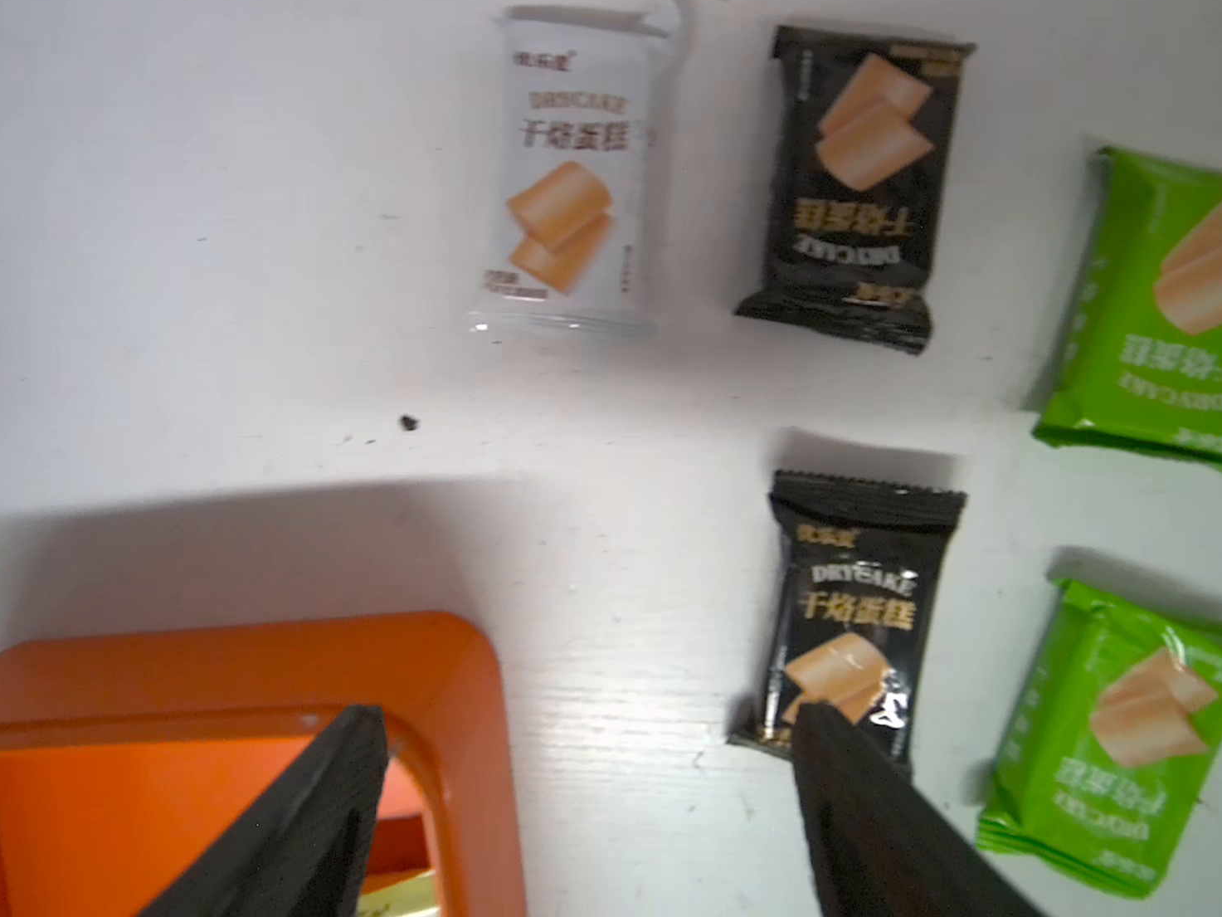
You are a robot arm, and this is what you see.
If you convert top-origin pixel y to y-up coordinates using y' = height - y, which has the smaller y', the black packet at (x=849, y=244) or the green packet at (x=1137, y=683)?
the green packet
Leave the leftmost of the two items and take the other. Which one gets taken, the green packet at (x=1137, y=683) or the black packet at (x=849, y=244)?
the green packet
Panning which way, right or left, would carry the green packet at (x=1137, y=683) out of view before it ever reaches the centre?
left
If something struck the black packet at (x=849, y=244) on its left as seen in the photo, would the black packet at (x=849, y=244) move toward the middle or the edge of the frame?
the edge
